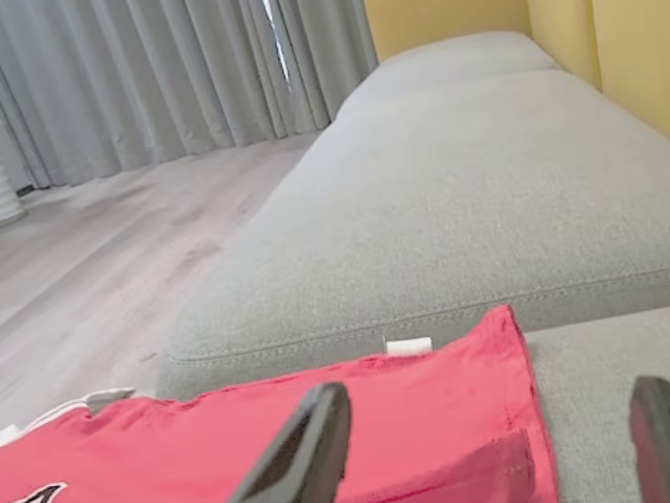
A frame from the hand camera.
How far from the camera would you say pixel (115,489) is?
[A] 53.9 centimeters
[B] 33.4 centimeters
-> B
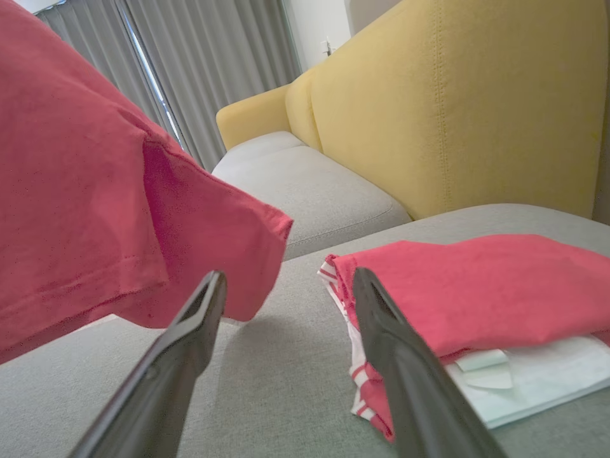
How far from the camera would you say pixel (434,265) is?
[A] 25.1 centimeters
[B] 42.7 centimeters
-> A
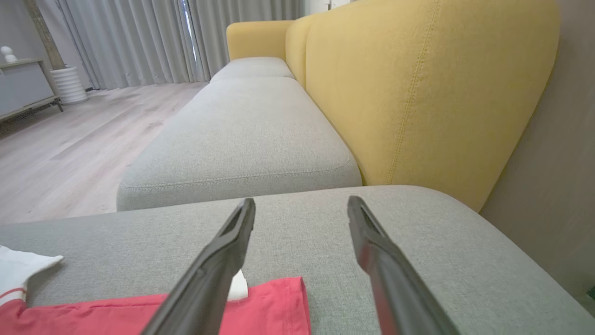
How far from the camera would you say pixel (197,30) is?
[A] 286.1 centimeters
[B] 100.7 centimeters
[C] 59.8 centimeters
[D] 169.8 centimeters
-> A
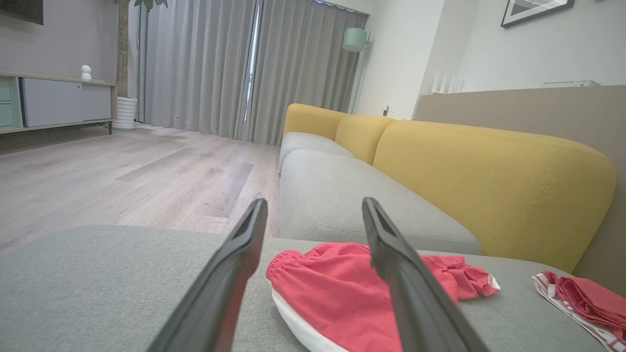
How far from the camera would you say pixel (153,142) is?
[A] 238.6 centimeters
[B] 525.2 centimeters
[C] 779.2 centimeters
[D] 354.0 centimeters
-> A
